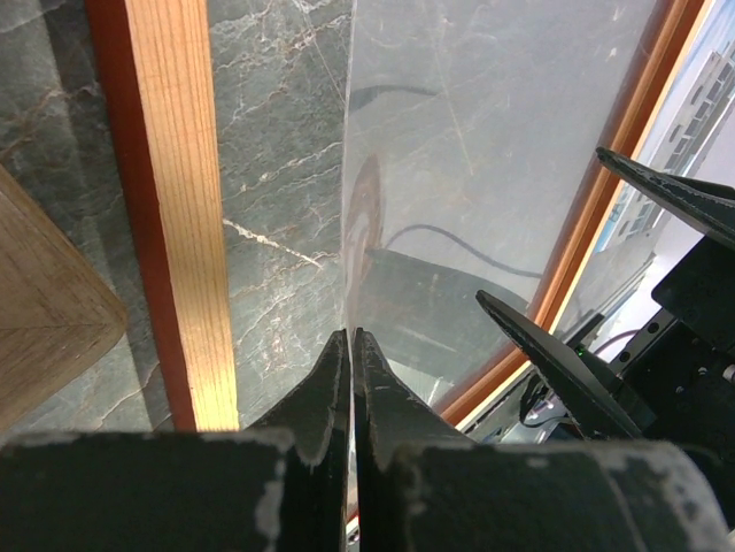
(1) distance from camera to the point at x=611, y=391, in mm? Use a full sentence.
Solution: Relative to the camera, the point at x=611, y=391 sits at a depth of 250 mm.
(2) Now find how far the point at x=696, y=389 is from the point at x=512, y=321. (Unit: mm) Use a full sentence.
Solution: Taking depth into account, the point at x=512, y=321 and the point at x=696, y=389 are 82 mm apart.
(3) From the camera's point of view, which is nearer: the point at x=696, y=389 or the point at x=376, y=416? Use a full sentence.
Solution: When the point at x=696, y=389 and the point at x=376, y=416 are compared by distance to the camera, the closer is the point at x=376, y=416.
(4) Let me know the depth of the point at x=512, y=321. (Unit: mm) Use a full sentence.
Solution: The camera is separated from the point at x=512, y=321 by 228 mm.
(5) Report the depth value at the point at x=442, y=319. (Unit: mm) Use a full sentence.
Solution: The estimated depth of the point at x=442, y=319 from the camera is 292 mm.
